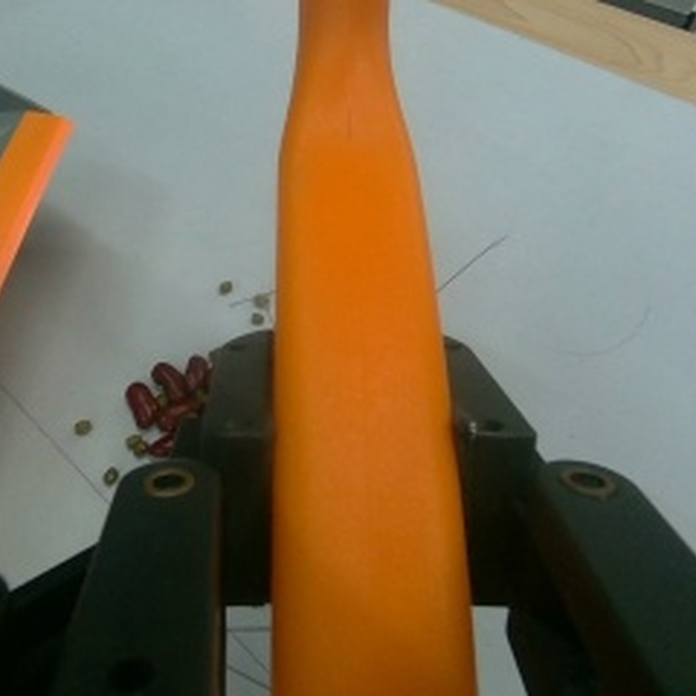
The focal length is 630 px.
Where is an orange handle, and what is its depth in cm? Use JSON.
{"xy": [372, 619], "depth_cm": 6.8}
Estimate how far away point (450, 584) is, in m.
0.070
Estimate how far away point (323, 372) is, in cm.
8.4
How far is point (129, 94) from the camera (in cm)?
30.4
